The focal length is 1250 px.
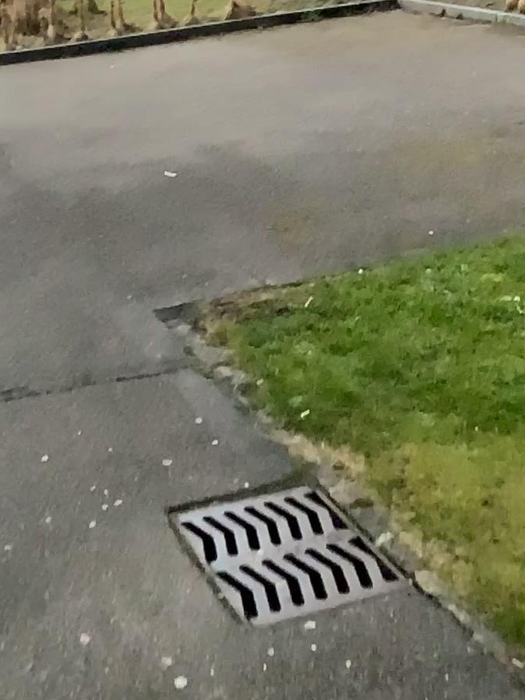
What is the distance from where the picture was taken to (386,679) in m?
2.48

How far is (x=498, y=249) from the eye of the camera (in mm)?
4732

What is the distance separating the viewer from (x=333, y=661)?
2.53m

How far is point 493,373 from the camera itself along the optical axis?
12.1ft

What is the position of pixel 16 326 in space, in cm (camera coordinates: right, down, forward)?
(-86, -8, 434)

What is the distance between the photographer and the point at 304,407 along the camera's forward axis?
11.9 feet

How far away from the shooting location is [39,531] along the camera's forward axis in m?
3.04

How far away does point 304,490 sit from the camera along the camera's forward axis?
3191mm

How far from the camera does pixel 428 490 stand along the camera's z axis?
123 inches

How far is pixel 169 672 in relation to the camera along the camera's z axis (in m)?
2.53
